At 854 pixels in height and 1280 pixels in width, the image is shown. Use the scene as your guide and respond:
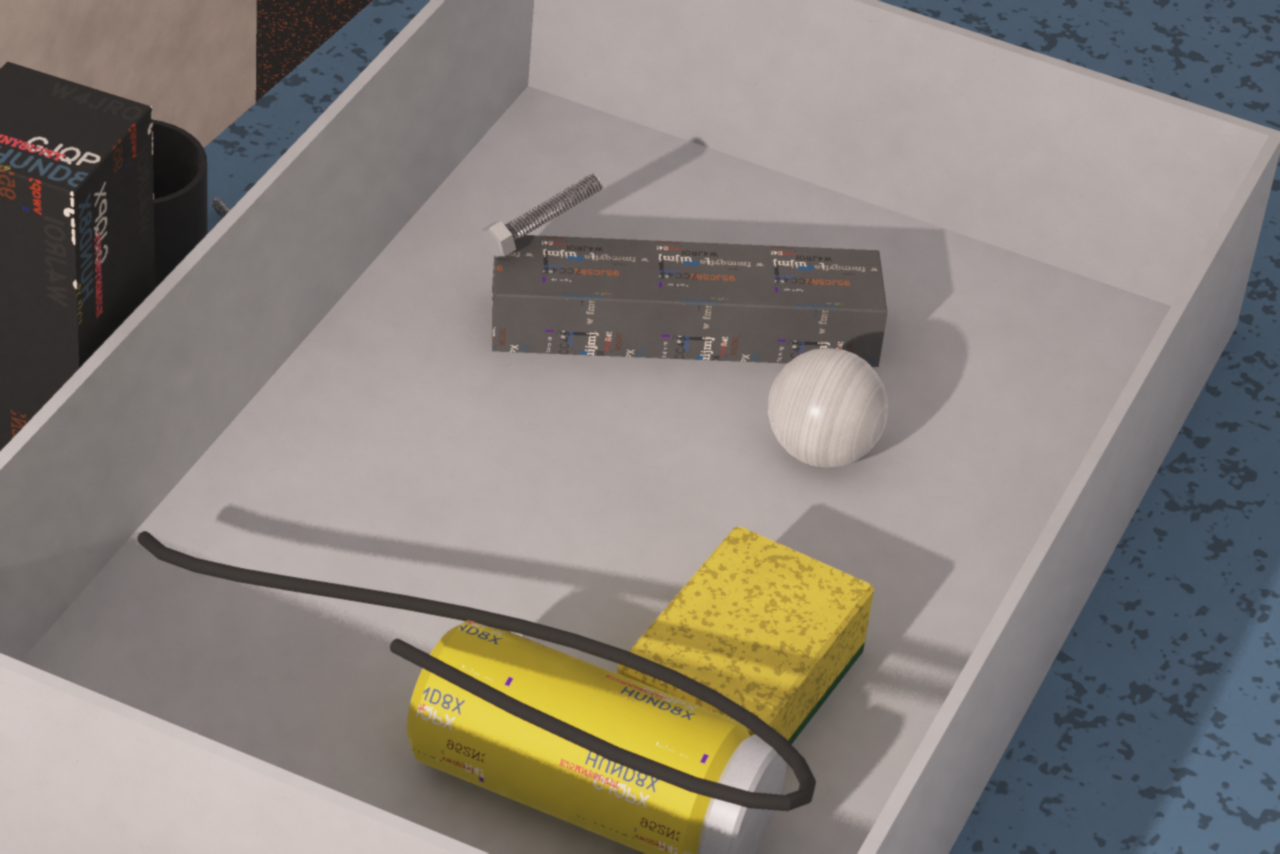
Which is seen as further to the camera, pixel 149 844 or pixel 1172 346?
pixel 1172 346

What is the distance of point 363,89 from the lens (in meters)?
1.641

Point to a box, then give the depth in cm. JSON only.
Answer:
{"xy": [686, 300], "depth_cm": 166.8}

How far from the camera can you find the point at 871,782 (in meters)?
1.490

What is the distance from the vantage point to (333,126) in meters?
1.622

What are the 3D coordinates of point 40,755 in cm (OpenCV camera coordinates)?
(-23.4, 12.8, 136.1)

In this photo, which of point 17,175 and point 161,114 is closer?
point 17,175

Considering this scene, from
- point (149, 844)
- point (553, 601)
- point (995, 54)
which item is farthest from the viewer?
point (995, 54)

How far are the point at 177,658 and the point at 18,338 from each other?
0.505 ft

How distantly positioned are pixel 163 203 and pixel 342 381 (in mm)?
119

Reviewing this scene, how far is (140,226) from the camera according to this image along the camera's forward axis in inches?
59.40

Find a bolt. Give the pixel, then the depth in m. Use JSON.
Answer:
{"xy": [538, 216], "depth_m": 1.680}

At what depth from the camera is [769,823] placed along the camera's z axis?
1453mm

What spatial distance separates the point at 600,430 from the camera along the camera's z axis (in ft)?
5.402

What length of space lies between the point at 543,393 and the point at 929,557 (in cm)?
20.4

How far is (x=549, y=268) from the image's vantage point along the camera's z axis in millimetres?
1678

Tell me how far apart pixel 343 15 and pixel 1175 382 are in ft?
5.825

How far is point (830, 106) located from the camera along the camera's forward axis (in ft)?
5.811

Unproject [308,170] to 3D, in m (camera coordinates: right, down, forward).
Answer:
(-0.153, -0.118, 1.613)
